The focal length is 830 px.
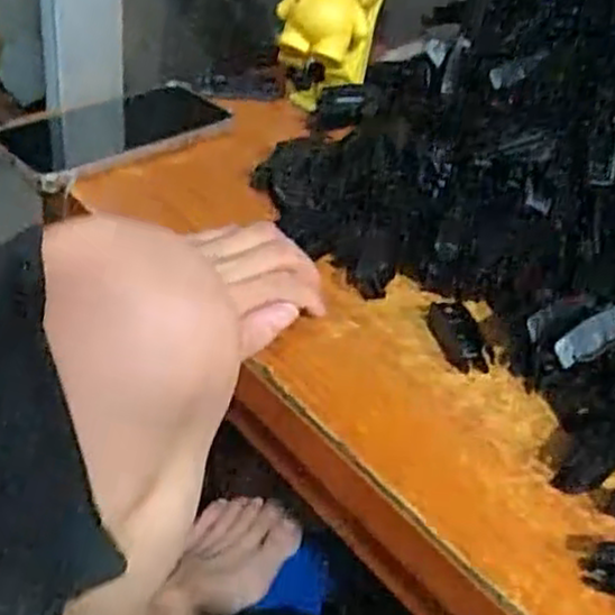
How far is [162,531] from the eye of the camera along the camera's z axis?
1.219 feet

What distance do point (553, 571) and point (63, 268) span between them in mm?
219

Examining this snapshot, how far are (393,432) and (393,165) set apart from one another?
0.198 meters

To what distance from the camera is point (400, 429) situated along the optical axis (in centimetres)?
38.3

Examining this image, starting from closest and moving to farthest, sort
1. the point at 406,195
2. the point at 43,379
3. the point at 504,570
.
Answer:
the point at 43,379
the point at 504,570
the point at 406,195

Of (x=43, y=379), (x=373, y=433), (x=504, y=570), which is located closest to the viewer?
(x=43, y=379)

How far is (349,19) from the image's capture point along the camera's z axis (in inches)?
23.34

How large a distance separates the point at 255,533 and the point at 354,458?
26.3cm

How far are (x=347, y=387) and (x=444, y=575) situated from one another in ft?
0.328

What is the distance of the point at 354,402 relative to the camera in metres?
0.395

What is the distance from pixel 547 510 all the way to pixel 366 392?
94 millimetres

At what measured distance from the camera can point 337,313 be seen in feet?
1.479

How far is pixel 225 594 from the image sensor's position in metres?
0.584

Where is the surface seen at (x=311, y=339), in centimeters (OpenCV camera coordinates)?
(0.2, 1.6, 43.1)

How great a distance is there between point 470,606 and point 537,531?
1.72 inches

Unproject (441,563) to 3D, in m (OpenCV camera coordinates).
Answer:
(0.052, 0.100, 0.337)

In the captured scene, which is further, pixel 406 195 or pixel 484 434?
pixel 406 195

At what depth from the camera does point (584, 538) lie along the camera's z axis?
349 millimetres

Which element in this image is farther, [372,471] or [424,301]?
[424,301]

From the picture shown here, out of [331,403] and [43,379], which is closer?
[43,379]

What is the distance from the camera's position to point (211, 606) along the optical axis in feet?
1.915

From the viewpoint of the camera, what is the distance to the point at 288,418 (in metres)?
0.391

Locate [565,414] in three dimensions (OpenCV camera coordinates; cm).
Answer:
(11.9, 4.9, 39.8)
